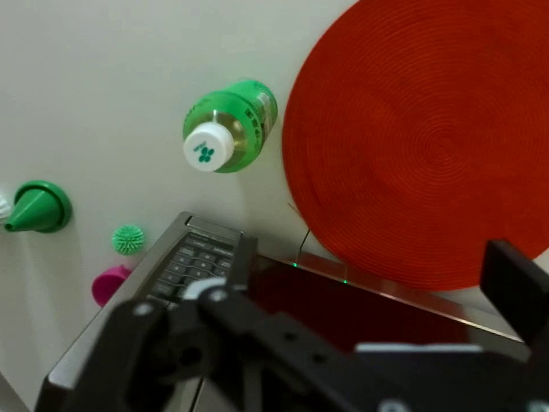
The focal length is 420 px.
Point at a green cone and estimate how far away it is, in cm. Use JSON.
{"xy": [41, 208], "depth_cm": 50.0}
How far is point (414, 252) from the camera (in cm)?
53.0
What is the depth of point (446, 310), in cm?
50.8
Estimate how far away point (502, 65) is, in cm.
44.9
